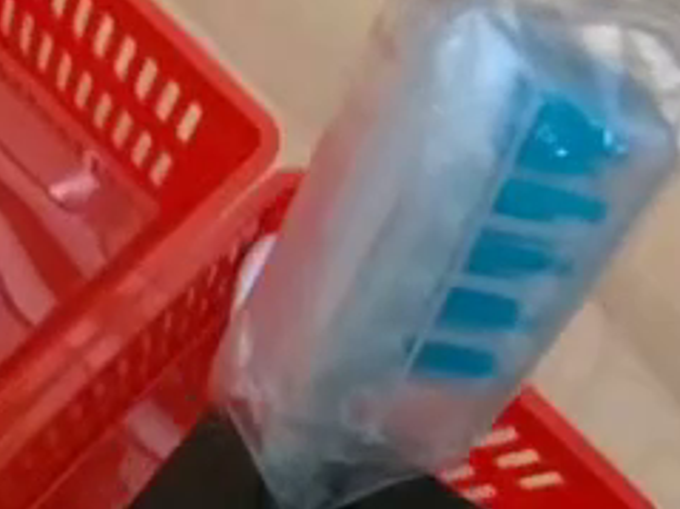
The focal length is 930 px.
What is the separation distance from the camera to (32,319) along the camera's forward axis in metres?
0.221

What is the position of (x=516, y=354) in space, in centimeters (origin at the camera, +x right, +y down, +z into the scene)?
(1.4, 0.9, 8.2)

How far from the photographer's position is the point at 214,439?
9.1 centimetres

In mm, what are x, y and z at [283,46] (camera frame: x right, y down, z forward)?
(-17, -59, 265)

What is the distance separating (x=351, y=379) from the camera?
8.0 centimetres

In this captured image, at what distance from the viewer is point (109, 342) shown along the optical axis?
17.3 centimetres

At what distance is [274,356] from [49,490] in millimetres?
146

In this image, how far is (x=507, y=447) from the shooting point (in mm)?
212

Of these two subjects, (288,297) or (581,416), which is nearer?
(288,297)

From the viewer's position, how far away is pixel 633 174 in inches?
2.94

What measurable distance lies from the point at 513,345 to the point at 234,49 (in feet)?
0.642

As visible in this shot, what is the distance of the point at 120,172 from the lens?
0.236 metres

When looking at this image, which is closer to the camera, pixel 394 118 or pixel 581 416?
pixel 394 118

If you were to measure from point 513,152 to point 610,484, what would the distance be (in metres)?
0.145

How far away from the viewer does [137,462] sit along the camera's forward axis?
0.721 feet

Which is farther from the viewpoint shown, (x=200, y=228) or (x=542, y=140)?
(x=200, y=228)
